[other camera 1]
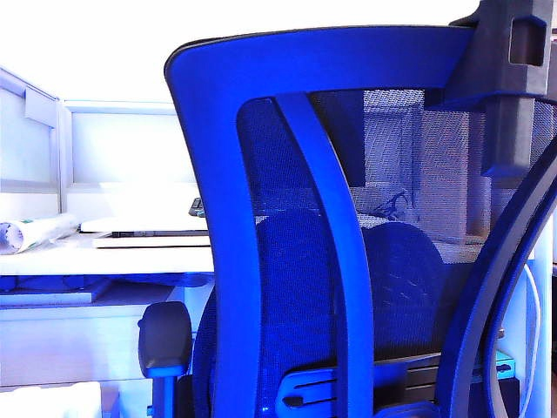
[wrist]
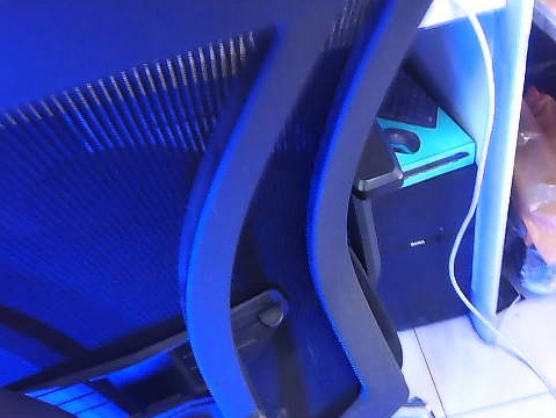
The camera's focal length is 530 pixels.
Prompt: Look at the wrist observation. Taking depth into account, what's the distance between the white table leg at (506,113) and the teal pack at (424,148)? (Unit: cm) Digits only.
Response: 15.3

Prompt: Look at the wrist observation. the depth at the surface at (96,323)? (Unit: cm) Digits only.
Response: 41.1

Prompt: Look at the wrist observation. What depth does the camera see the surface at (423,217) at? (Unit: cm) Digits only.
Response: 87.6

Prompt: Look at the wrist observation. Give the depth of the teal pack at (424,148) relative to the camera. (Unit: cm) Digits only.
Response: 80.8

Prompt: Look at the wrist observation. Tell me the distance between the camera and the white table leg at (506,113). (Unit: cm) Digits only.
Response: 67.8

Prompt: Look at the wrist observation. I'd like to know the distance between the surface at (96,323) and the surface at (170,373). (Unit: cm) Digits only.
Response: 8.3

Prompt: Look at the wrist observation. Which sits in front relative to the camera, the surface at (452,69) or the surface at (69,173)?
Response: surface at (69,173)

